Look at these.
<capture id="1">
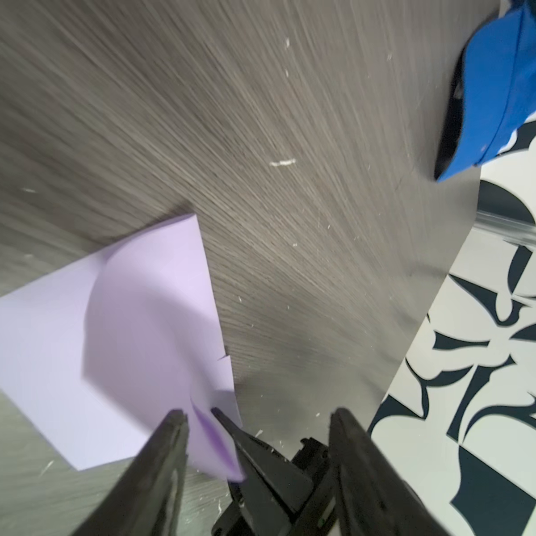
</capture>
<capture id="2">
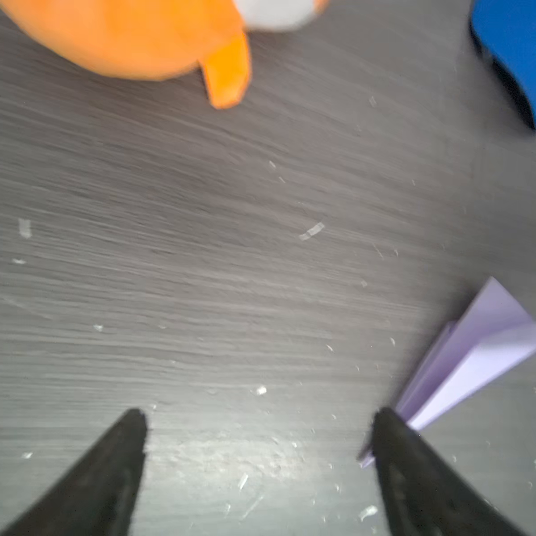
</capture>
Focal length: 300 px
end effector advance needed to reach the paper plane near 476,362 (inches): 4.9
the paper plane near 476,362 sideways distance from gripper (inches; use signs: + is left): -7.4
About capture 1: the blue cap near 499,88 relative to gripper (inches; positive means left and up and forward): -10.8, +3.7, +12.1
